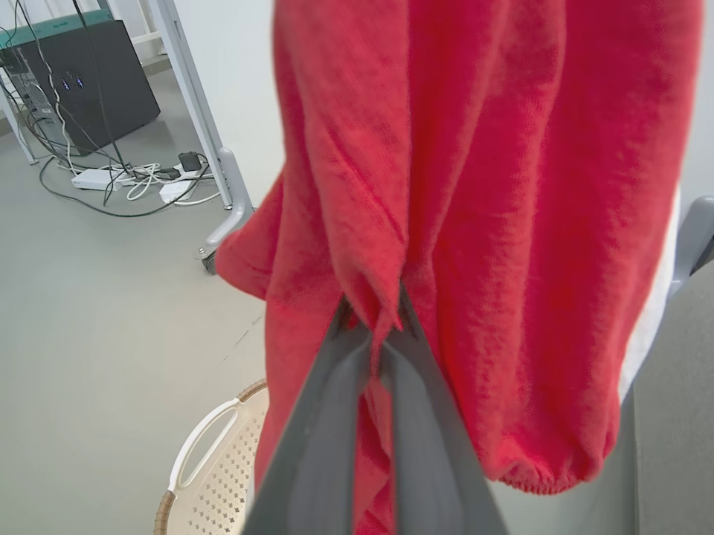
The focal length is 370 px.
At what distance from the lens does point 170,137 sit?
5.871 feet

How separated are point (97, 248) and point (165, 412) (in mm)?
665

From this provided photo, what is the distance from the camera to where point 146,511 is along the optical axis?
0.52m

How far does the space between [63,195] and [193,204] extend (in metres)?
0.59

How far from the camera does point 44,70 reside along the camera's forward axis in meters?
1.41

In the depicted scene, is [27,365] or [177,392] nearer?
[177,392]

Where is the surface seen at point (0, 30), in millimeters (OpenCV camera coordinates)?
(-1253, -832, 1241)

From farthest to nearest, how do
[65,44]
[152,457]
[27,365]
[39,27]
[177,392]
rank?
[65,44] → [39,27] → [27,365] → [177,392] → [152,457]

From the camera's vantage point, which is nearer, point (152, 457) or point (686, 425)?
point (686, 425)

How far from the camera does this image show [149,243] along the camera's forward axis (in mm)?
1049

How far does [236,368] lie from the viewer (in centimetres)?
69.1

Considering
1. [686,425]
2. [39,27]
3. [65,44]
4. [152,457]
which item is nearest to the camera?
[686,425]

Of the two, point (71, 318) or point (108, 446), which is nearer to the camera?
point (108, 446)

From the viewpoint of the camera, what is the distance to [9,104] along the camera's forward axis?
5.215 feet

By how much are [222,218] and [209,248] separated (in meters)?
0.25

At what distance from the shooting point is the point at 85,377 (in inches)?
28.22

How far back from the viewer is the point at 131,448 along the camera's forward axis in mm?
598

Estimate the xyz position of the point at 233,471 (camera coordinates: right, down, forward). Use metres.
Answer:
(-0.161, 0.265, 0.476)

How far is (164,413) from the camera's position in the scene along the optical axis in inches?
25.17

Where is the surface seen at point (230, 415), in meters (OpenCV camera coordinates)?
(-0.170, 0.200, 0.496)

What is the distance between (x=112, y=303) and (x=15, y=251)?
1.716 feet

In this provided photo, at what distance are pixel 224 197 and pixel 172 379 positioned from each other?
61.7cm

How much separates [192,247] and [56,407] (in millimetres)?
468
